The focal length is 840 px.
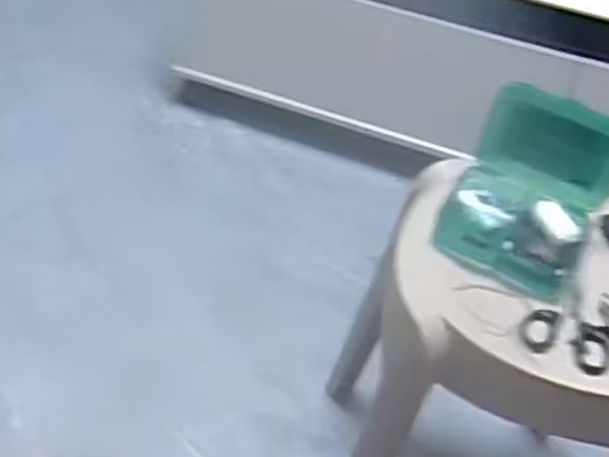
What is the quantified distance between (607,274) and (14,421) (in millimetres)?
765

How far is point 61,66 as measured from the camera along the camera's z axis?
1701 mm

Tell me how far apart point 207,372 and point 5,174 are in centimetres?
56.3

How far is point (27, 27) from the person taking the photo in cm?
178.8

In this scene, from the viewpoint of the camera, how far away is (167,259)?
135.5 cm

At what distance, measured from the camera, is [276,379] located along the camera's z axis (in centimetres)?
120.0

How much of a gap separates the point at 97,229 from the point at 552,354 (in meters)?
0.85

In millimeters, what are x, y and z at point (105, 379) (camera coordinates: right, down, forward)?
(-284, 215, 1183)

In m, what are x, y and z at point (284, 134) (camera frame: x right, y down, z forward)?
(-0.041, -0.180, 1.602)

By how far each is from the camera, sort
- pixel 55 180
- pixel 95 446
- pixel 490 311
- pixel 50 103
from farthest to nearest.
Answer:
pixel 50 103 > pixel 55 180 > pixel 95 446 > pixel 490 311

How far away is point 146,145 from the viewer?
1.56 m

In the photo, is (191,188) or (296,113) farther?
(296,113)

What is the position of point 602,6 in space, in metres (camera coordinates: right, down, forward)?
(0.510, -0.384, 1.500)

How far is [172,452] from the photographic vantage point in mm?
1113

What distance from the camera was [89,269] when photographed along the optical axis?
4.360 ft

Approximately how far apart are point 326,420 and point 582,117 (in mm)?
562

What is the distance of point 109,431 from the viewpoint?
112.2 centimetres

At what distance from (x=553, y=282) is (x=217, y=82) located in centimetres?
98.3

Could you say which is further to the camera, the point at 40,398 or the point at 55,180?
the point at 55,180

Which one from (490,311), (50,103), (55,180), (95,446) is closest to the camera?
(490,311)

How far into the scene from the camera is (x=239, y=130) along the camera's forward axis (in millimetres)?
1611

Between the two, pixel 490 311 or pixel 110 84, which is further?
pixel 110 84

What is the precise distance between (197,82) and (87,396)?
2.382 feet
